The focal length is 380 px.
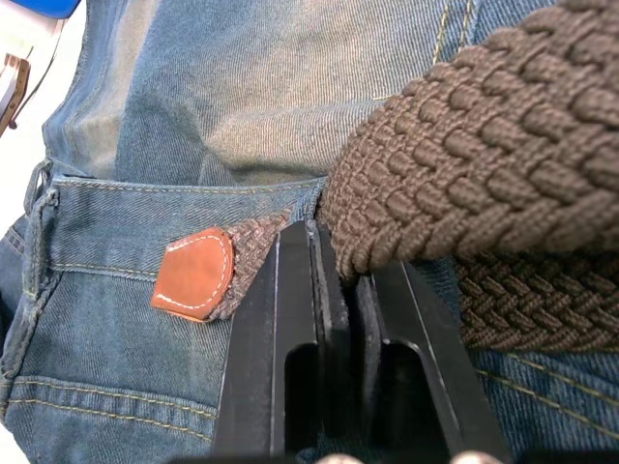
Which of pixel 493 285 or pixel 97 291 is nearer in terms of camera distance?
pixel 493 285

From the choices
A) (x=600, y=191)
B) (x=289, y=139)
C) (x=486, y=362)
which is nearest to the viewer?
(x=600, y=191)

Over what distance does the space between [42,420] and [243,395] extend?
12.5cm

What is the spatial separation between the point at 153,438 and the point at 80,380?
0.134 ft

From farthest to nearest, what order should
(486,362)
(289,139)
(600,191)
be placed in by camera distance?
(289,139), (486,362), (600,191)

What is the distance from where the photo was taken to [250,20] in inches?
6.25

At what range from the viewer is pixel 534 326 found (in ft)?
0.252

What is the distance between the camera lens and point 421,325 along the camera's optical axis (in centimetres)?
6.2

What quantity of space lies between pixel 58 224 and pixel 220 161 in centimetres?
7.4

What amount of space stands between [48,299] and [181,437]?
8.8cm

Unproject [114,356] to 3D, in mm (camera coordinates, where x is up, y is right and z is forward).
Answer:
(-44, -67, 128)

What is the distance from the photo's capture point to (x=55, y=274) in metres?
0.152

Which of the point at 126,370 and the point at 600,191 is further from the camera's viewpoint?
the point at 126,370

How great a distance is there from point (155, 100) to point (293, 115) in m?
0.079

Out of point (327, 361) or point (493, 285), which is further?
point (493, 285)

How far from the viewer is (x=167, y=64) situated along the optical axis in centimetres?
17.1

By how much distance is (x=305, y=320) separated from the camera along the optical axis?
6.1 cm

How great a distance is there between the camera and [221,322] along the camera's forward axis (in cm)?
10.6

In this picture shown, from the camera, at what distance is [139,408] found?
11.6 cm

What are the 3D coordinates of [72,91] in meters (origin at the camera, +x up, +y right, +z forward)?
(0.133, -0.231, 0.361)

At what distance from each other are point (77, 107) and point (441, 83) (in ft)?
1.094

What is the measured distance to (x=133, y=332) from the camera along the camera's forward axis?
12.6 cm

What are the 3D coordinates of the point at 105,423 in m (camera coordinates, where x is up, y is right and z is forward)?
(-0.063, -0.066, 0.120)
